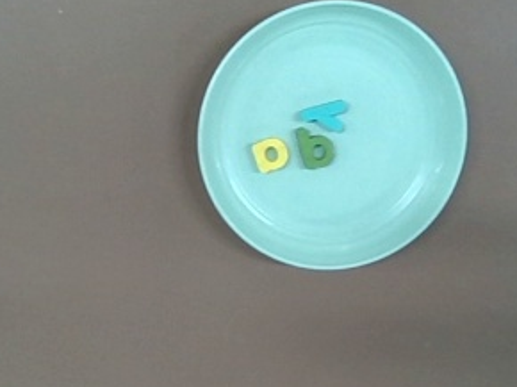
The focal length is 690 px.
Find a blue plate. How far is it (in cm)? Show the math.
Location: (332, 113)
Edges: (198, 134), (466, 134)
Size in the image = 466 − 198 = 268 px
Actual size ≈ 19.7 cm
Depth = focal length × actual size ÷ size in the image = 690 × 19.7 ÷ 268 = 50.7 cm
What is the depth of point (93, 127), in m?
0.53
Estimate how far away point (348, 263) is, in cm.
53.9
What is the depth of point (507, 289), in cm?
56.8
